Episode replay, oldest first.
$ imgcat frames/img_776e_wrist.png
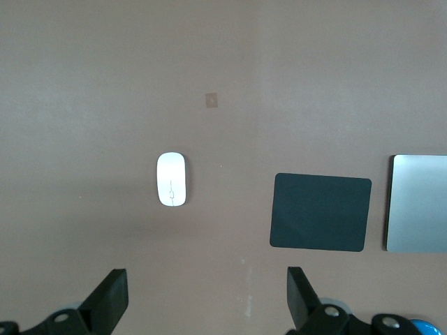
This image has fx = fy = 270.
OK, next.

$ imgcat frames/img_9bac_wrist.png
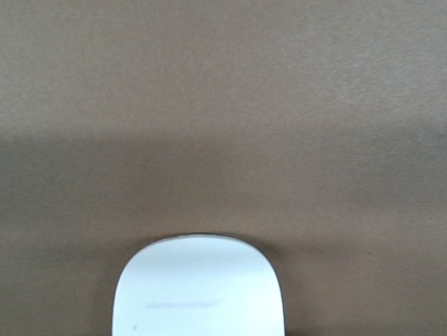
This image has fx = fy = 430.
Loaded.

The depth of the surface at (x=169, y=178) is 6 inches.
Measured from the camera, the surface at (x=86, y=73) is 5 inches away.
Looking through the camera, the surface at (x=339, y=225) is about 6 inches away.
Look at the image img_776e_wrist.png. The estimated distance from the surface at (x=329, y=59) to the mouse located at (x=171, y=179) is 16 inches.
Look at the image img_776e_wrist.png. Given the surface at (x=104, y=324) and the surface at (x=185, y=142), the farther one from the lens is the surface at (x=185, y=142).
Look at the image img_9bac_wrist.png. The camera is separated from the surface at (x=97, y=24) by 5 inches.
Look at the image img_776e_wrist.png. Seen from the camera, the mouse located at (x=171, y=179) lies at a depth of 22 inches.
